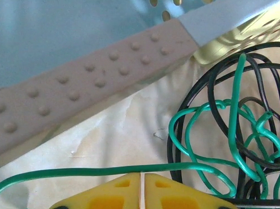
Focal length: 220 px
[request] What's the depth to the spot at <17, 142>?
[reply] 4.0 cm
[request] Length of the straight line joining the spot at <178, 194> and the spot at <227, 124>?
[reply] 10.1 cm
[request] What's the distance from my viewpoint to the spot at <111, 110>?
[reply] 13.6 cm
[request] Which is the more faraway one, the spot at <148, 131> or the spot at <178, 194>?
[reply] The spot at <148, 131>
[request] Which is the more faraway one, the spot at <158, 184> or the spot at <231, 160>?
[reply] The spot at <231, 160>
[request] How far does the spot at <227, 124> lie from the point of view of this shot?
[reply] 15.8 cm
